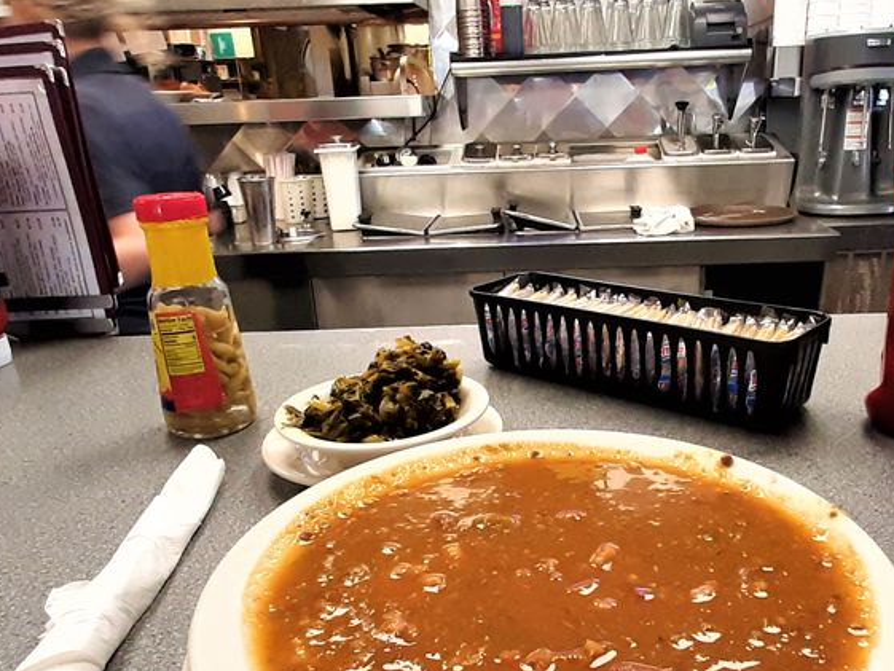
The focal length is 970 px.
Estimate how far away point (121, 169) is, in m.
1.037
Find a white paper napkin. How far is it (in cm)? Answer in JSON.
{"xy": [102, 611], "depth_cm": 38.3}
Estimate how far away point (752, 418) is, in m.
0.559
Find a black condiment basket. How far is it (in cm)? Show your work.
Pixel: (652, 351)
Opposite edges: (477, 319), (811, 380)
Apparent size = sqrt((811 - 477)^2 + (380 - 319)^2) = 340 px
True size ≈ 20.2 cm
Depth = focal length * true size / apparent size = 970 * 20.2 / 340 = 57.6 cm
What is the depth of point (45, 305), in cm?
79.1
